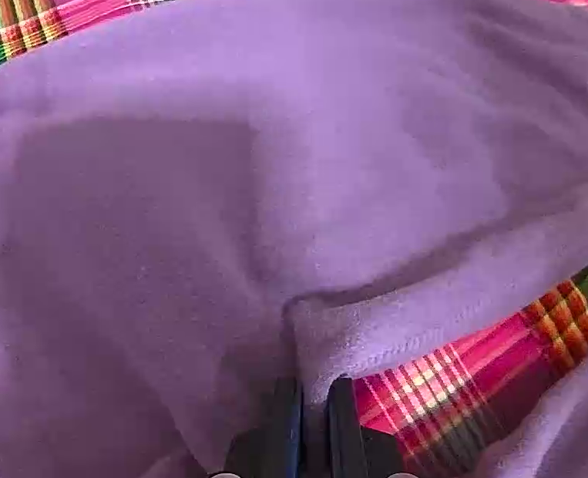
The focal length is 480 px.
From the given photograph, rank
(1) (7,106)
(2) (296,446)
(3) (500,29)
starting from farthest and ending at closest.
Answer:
1. (3) (500,29)
2. (1) (7,106)
3. (2) (296,446)

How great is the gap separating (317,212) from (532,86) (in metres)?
0.131

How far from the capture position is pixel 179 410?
4.69 inches

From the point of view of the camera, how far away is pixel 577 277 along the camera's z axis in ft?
0.559

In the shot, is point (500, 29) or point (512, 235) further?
point (500, 29)

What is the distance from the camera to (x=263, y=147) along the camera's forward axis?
0.513ft

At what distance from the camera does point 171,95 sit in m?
0.159

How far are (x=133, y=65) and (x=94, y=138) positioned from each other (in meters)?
0.034

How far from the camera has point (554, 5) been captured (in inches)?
8.86

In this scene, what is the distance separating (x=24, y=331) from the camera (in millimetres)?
121

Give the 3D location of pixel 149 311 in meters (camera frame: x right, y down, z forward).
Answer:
(-0.040, 0.020, 0.127)

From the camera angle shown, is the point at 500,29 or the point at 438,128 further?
the point at 500,29

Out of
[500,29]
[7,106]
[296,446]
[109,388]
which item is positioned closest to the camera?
[296,446]

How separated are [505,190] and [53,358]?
0.544 feet

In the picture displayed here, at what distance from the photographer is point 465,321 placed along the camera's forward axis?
14.1cm

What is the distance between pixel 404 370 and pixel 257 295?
0.175 feet

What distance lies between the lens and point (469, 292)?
0.143 meters

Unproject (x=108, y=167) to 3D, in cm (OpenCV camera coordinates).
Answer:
(-5.9, -2.3, 14.2)

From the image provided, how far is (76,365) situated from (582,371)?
16.6 centimetres

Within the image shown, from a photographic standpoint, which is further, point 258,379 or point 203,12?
point 203,12

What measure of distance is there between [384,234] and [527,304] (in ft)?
0.192

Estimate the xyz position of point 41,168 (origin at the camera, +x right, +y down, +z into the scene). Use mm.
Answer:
(-82, -24, 138)

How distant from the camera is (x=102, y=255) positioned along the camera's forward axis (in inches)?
5.16
